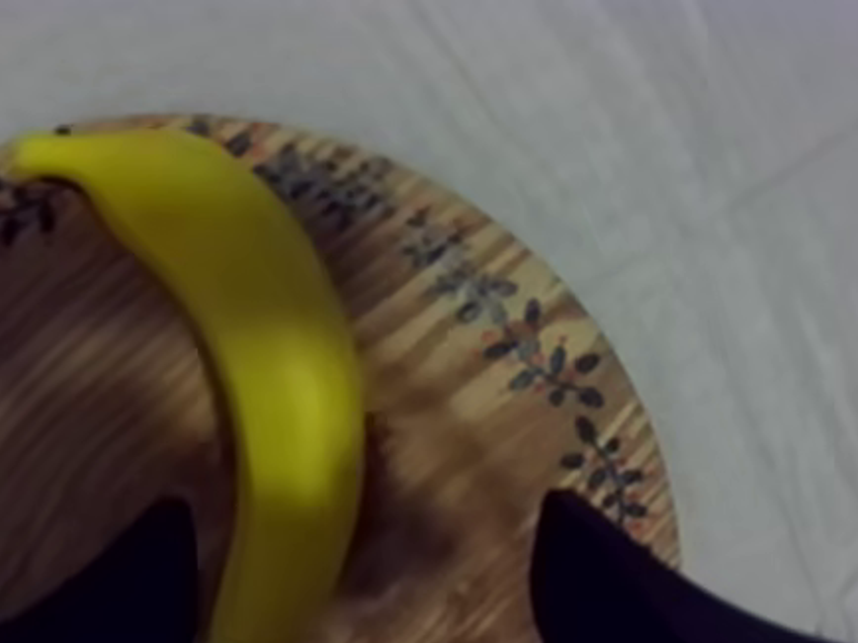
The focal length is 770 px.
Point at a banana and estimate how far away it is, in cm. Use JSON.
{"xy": [192, 212], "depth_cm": 18.7}
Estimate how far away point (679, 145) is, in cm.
25.3
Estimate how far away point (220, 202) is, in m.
0.188
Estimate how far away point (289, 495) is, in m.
0.197
